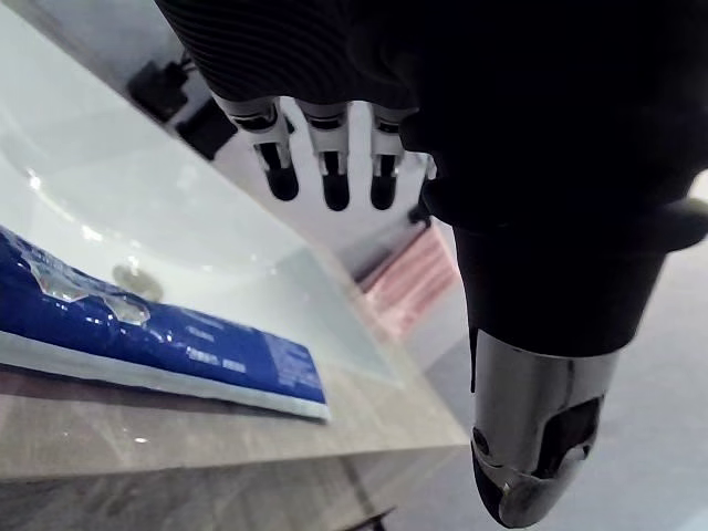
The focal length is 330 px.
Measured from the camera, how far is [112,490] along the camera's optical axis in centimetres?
10.9

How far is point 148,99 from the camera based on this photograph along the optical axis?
0.388 m

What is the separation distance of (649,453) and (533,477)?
130.9 centimetres

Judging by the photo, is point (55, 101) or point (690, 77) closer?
point (690, 77)

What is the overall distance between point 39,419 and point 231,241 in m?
0.411

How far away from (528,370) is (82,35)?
0.533m

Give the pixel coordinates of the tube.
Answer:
(145, 332)

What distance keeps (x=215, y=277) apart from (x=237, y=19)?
46.6 cm

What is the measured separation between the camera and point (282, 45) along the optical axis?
0.070 m

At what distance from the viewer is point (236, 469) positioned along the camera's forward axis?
145 mm

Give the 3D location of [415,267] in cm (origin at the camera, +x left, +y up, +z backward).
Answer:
(-13.3, 2.6, -88.0)

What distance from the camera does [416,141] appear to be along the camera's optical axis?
0.066 m

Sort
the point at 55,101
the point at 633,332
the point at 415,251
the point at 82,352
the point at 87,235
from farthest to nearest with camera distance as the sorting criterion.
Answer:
the point at 415,251
the point at 87,235
the point at 55,101
the point at 82,352
the point at 633,332

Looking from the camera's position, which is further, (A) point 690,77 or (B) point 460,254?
(B) point 460,254

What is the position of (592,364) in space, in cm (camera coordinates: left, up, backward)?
(-4.3, -1.7, -6.5)

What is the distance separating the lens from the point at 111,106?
0.330 meters

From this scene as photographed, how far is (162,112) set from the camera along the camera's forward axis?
1.303 ft

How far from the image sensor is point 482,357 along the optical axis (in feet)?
0.263
